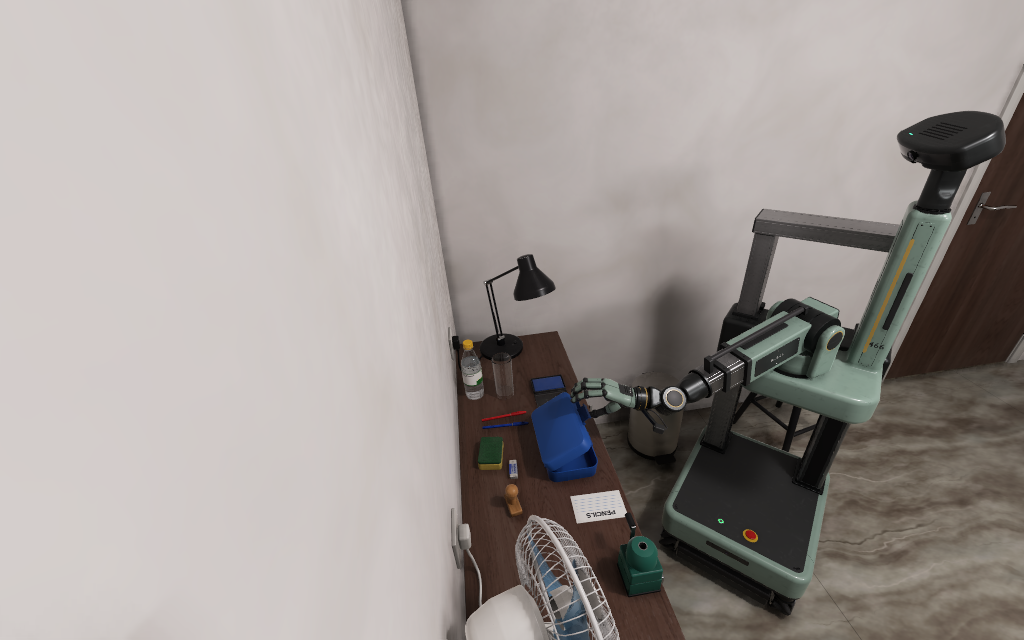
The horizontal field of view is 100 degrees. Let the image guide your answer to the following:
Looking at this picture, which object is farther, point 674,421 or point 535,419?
point 674,421

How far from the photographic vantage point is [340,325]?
1.118ft

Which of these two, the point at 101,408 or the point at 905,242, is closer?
the point at 101,408

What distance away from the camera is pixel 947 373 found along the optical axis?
8.281 ft

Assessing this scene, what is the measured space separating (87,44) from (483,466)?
117.5cm

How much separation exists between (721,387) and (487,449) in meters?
0.66

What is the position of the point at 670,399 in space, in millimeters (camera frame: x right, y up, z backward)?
(408, -205, -1119)

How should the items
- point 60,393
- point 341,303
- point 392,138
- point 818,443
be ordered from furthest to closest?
point 818,443
point 392,138
point 341,303
point 60,393

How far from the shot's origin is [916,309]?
2241 mm

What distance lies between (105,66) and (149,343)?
0.294 ft

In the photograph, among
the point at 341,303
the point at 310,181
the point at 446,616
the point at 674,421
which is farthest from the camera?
the point at 674,421

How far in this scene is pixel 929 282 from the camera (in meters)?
2.16

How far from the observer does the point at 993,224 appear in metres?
2.05

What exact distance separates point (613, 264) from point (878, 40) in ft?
3.96

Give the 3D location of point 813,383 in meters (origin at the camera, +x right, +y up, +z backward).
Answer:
(0.853, -0.180, -1.229)

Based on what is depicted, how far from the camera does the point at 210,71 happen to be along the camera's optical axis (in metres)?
0.20

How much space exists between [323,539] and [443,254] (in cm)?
156.2

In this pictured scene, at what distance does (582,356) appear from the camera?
212.4 centimetres

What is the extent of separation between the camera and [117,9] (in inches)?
5.80

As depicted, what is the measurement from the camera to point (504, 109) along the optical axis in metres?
1.52

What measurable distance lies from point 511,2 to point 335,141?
1286 mm

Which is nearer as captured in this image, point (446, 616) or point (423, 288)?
point (446, 616)

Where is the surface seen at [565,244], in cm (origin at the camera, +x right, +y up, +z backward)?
(22.3, 31.4, -180.8)
